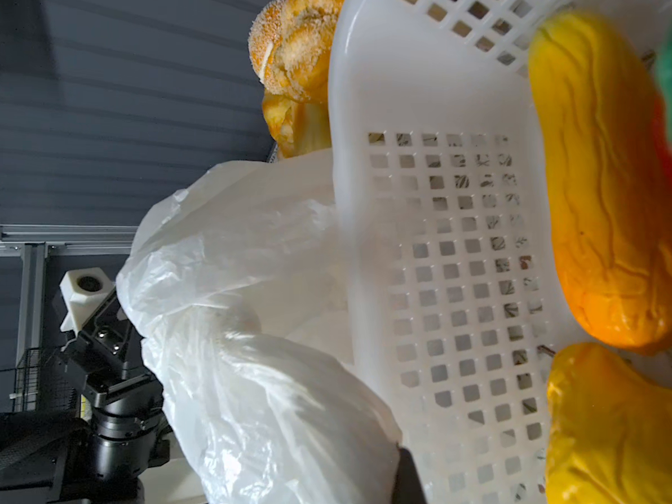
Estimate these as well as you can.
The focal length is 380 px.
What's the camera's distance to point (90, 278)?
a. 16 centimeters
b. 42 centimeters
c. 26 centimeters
b
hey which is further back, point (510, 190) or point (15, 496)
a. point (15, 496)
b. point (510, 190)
a
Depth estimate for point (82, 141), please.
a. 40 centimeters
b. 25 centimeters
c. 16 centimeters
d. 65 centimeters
d
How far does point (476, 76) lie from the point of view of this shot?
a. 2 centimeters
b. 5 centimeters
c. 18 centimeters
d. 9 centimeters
c
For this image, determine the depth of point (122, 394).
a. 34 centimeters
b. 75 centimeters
a
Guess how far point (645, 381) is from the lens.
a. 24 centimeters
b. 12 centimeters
b
